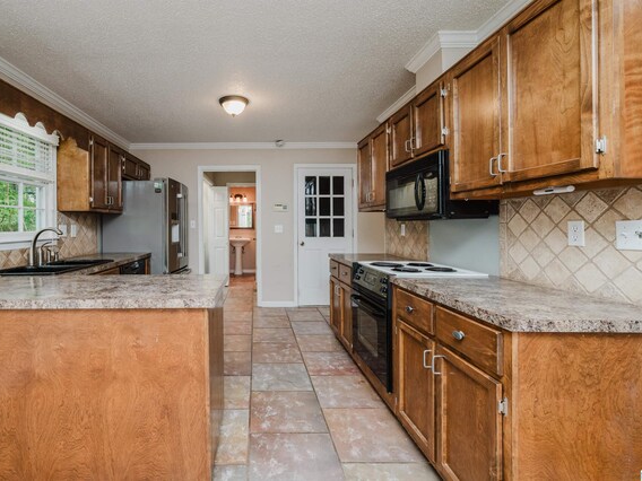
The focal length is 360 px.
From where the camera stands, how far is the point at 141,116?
3.79 meters

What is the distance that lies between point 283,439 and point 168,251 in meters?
2.66

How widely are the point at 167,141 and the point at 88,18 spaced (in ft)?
9.58

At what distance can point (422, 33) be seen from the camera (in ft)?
7.65

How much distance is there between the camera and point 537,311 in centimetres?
124

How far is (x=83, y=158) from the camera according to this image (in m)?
3.25

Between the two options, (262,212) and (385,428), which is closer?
(385,428)

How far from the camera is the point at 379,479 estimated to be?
1.68 meters

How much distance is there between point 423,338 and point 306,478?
0.85 m

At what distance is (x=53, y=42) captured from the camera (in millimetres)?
2285

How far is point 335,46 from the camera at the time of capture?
246 cm

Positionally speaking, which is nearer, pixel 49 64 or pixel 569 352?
pixel 569 352

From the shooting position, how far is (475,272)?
7.30 ft

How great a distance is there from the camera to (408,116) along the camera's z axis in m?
2.49

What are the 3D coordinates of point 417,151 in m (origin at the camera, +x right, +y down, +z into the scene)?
(0.62, -0.58, 2.37)

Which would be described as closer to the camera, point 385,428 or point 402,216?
point 385,428

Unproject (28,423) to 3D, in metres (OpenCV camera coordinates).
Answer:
(-1.18, 0.74, 1.40)

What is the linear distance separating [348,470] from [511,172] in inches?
61.4

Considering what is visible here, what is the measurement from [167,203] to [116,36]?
6.35ft

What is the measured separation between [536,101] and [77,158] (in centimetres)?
360

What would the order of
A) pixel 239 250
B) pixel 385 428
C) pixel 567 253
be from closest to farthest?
pixel 567 253
pixel 385 428
pixel 239 250

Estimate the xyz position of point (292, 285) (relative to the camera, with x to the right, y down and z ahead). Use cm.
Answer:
(-43, 65, 521)

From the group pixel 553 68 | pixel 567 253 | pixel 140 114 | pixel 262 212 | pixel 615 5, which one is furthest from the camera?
pixel 262 212
